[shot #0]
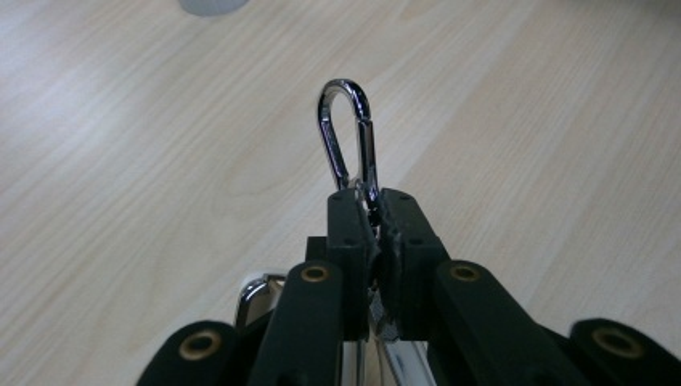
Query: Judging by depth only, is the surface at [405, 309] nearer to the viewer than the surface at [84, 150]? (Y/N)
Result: Y
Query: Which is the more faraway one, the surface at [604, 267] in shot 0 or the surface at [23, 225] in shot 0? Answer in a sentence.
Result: That's the surface at [23, 225] in shot 0.
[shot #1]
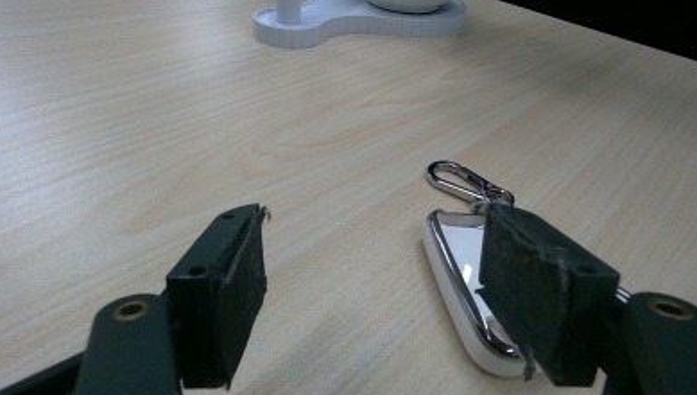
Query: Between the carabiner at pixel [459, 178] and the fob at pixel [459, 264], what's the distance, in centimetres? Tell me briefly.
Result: Around 7.6 cm, point to point.
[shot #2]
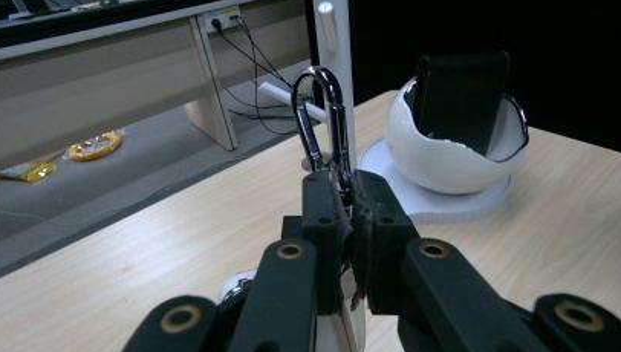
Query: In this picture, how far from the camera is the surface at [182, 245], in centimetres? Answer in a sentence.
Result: It's 34.8 cm away.
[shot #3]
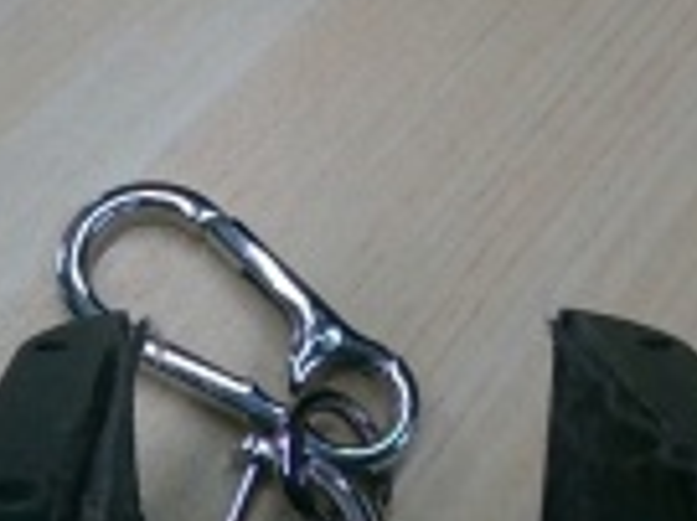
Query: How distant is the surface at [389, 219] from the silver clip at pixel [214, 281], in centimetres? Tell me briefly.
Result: Just about 2.3 cm.
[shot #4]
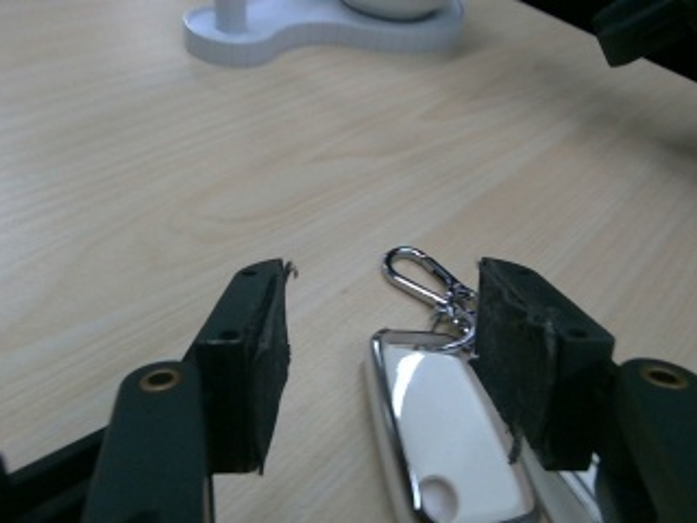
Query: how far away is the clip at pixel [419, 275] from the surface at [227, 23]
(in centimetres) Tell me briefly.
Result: 20.6 cm
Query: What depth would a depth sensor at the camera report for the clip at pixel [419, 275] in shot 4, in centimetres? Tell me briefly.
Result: About 20.2 cm.
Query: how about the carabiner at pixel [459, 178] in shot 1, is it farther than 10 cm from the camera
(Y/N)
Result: Y
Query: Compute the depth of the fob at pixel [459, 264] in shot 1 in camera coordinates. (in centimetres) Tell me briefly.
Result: Maybe 14.3 cm.
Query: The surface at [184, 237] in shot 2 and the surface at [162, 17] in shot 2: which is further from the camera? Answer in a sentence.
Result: The surface at [162, 17] in shot 2 is the more distant one.
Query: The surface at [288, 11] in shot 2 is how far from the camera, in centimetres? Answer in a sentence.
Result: I'd estimate 151.3 cm.
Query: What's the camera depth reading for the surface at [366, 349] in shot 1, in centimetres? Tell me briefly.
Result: Close to 12.8 cm.
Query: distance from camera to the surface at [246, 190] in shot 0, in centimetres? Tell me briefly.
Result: Around 18.7 cm.
